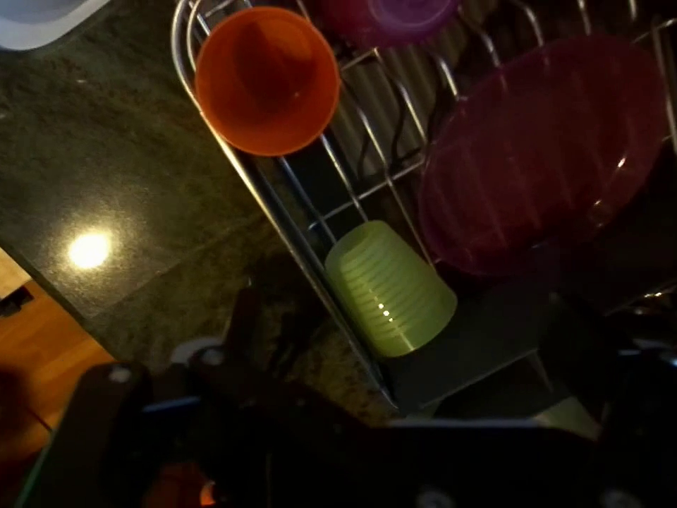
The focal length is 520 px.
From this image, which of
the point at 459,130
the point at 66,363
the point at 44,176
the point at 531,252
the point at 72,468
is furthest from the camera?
the point at 66,363

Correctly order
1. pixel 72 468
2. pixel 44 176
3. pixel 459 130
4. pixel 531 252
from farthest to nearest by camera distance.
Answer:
1. pixel 531 252
2. pixel 44 176
3. pixel 459 130
4. pixel 72 468

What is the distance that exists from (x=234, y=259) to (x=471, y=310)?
21.1cm

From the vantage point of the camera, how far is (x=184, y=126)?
407 millimetres

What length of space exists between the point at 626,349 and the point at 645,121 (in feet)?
1.12

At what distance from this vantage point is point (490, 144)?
38.7 cm

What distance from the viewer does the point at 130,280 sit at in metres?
0.46

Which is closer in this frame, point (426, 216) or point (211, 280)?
point (426, 216)

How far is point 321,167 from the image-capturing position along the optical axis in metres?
0.40

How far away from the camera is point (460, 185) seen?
1.337 feet

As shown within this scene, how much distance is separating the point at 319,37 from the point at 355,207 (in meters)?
0.17

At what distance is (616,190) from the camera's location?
0.43m

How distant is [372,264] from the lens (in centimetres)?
36.1

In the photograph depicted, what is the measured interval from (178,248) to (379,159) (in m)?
0.19

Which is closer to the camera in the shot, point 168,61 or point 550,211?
point 168,61

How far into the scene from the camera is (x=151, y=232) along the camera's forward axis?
44.2 centimetres

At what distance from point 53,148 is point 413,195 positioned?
0.29 meters

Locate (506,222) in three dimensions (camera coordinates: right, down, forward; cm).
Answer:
(13.7, -2.6, 43.3)

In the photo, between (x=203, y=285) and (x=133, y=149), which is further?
(x=203, y=285)

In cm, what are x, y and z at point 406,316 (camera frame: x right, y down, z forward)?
(4.7, 4.3, 36.4)

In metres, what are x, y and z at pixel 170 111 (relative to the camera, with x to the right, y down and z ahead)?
(-0.133, -0.113, 0.400)

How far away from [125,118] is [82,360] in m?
1.39

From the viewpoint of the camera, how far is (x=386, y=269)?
362mm
